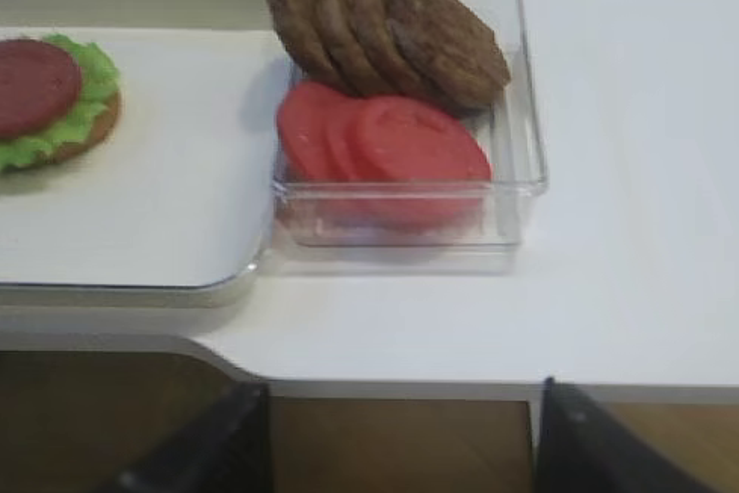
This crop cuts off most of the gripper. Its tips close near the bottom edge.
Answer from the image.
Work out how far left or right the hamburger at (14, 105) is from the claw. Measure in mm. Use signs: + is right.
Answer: -219
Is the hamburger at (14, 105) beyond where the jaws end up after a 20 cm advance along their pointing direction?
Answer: Yes.
